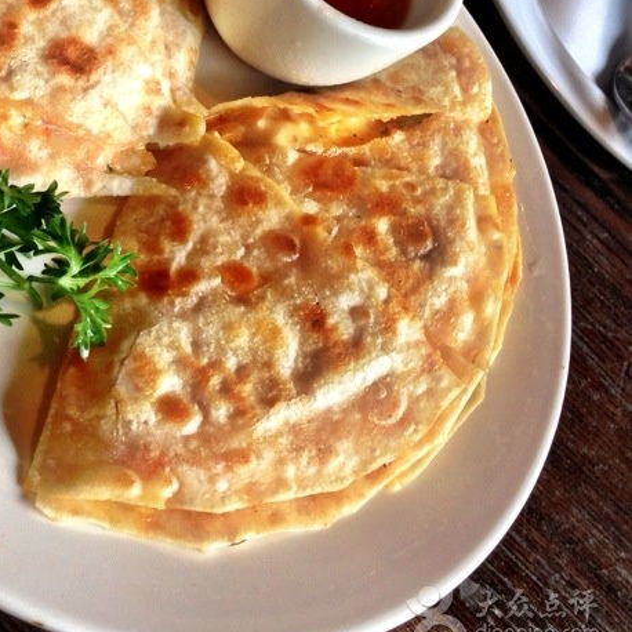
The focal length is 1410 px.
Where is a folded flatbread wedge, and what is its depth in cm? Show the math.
Location: (295, 309)
Edge pixels: (105, 525), (486, 69)
Size in pixels = √((486 − 105)² + (525 − 69)²) = 594 px
Actual size ≈ 15.1 cm
Depth = focal length × actual size / size in pixels = 1410 × 15.1 / 594 = 35.8 cm
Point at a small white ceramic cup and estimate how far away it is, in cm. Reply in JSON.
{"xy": [286, 0], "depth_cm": 36.0}
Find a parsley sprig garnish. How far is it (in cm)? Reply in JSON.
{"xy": [6, 247], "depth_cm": 33.2}
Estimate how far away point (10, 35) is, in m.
0.347
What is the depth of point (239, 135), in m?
0.383
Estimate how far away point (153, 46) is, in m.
0.368
